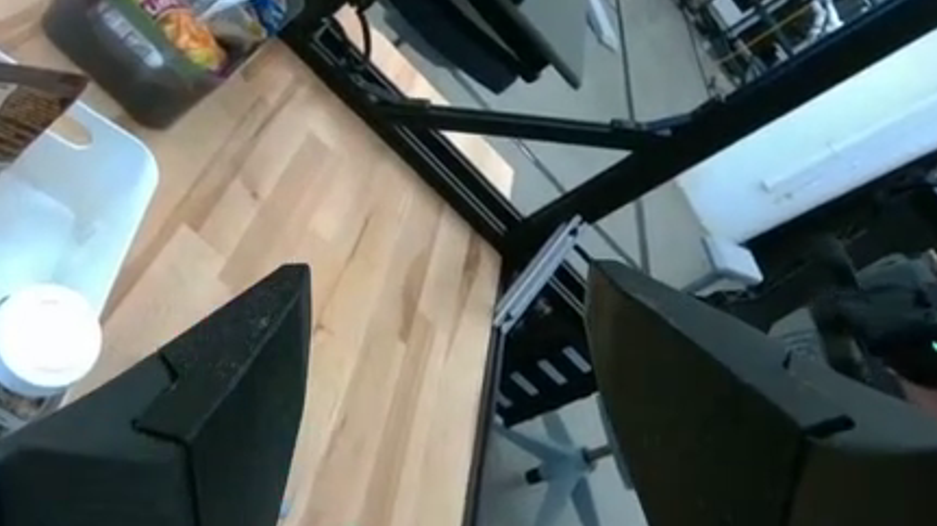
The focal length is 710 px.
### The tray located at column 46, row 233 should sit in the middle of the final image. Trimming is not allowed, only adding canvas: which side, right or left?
left

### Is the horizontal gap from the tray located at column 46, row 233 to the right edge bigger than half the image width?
yes

